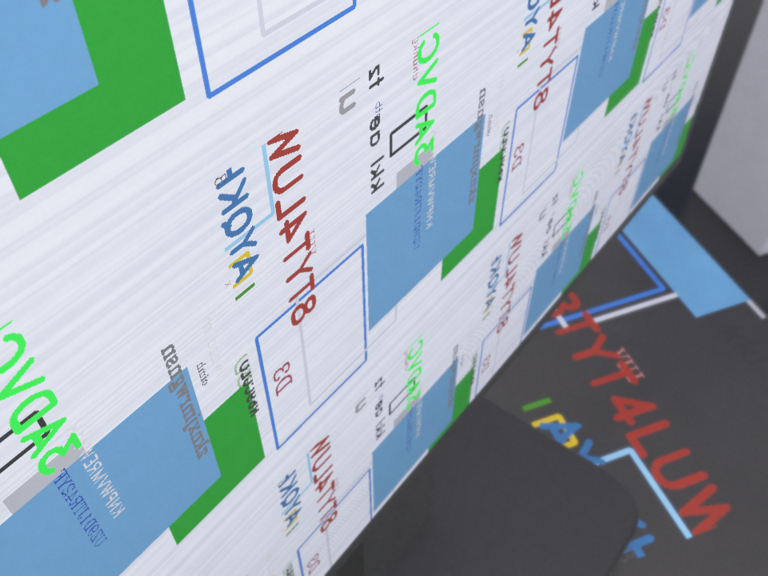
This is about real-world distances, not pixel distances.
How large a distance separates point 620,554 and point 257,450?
27.3cm

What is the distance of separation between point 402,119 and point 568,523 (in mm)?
299

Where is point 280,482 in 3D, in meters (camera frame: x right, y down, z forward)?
(-0.029, 0.055, 0.221)

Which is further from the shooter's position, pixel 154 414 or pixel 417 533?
pixel 417 533

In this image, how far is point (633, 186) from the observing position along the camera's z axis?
0.400m

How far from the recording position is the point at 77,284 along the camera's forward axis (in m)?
0.125

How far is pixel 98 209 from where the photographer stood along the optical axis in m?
0.121

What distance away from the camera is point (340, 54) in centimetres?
15.2

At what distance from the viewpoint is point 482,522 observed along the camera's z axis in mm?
416

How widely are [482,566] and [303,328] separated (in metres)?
0.257

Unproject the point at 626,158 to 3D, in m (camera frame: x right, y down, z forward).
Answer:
(0.112, -0.060, 0.363)

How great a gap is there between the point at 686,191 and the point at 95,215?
2.060 meters

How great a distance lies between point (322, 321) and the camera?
19.7 centimetres

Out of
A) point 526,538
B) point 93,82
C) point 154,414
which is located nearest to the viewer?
point 93,82

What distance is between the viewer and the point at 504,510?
42.0 cm

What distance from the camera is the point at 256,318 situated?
0.564 feet

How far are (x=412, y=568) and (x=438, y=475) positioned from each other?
0.055 metres

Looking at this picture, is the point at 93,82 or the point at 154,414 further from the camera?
the point at 154,414

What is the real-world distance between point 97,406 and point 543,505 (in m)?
0.326

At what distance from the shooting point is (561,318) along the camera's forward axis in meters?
0.524

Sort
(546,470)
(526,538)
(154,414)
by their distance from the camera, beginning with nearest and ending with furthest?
(154,414), (526,538), (546,470)

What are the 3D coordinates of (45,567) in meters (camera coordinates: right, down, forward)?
(-0.066, 0.054, 0.152)
